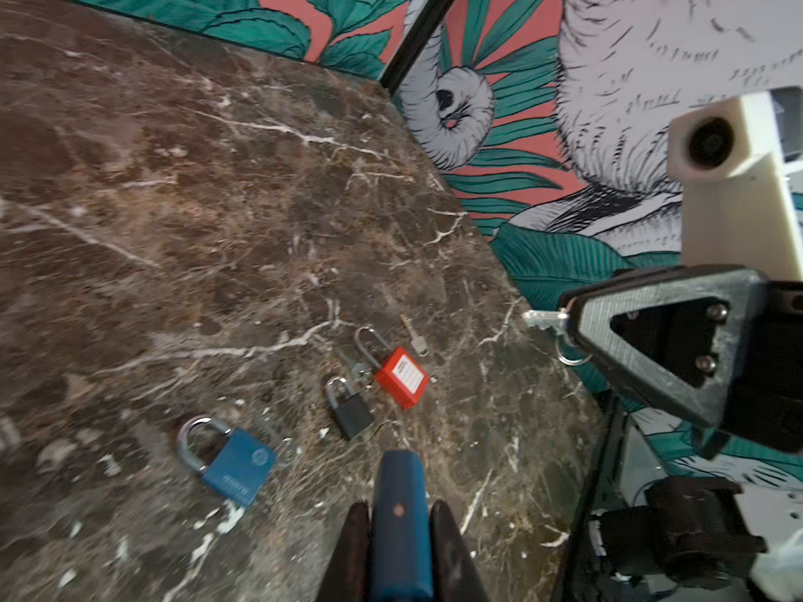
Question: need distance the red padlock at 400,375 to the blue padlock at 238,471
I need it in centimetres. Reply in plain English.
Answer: Going straight from the red padlock at 400,375 to the blue padlock at 238,471 covers 16.3 cm.

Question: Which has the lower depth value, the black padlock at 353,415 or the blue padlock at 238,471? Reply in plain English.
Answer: From the camera's viewpoint, the closer of the black padlock at 353,415 and the blue padlock at 238,471 is the blue padlock.

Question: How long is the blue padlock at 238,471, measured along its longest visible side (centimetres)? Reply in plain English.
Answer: The maximum extent of the blue padlock at 238,471 is roughly 6.3 cm.

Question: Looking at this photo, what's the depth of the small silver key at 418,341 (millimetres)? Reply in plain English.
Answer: The small silver key at 418,341 is at a depth of 423 mm.

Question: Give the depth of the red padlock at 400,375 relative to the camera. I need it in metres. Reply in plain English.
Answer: The red padlock at 400,375 has a depth from the camera of 0.353 m.

